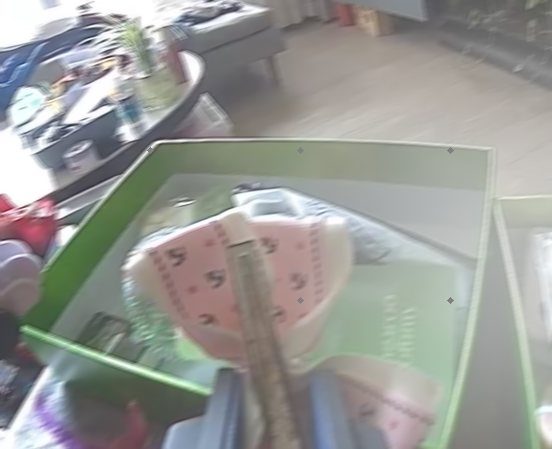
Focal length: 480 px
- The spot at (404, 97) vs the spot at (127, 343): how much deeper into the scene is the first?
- About 133.9 cm
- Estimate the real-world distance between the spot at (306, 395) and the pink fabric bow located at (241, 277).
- About 3.4 cm
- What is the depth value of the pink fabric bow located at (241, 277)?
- About 12.1 cm
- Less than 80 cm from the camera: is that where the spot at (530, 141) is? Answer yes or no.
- No
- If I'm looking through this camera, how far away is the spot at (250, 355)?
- About 11.5 cm
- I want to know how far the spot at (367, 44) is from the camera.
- About 211.3 cm
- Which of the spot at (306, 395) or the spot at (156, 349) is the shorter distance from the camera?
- The spot at (306, 395)
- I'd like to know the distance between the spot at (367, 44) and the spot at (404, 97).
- About 61.6 cm
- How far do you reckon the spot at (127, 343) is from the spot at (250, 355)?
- About 20.7 cm
